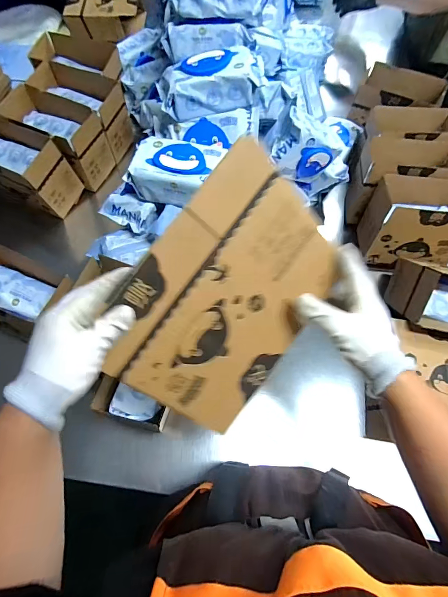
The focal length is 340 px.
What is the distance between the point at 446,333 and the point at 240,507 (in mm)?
467

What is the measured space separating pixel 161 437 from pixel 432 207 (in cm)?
72.4

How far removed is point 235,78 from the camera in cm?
63.9

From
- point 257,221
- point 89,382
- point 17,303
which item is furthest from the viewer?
point 17,303

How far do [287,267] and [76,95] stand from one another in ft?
2.480

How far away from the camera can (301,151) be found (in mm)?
650

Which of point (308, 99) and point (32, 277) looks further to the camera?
point (308, 99)

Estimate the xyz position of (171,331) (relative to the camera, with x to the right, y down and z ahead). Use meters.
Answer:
(-0.057, 0.036, 0.372)

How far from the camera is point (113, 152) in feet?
2.795

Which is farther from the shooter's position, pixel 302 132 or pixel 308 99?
pixel 308 99

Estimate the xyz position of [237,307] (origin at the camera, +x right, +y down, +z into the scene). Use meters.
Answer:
(0.016, 0.010, 0.398)

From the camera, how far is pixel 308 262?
1.382ft

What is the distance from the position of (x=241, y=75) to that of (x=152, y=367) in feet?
1.821

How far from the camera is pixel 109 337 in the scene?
1.064 feet

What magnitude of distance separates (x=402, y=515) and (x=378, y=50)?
1464 mm

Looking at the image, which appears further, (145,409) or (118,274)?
(145,409)

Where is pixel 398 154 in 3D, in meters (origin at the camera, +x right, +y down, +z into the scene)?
(0.376, -0.312, 0.739)

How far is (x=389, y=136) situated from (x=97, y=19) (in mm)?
928

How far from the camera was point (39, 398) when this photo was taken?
28.9cm

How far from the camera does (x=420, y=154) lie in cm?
74.4

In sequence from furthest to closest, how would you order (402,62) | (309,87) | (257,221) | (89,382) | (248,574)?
(402,62)
(309,87)
(257,221)
(89,382)
(248,574)

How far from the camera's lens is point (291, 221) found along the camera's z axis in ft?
1.281

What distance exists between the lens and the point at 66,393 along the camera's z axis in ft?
0.982
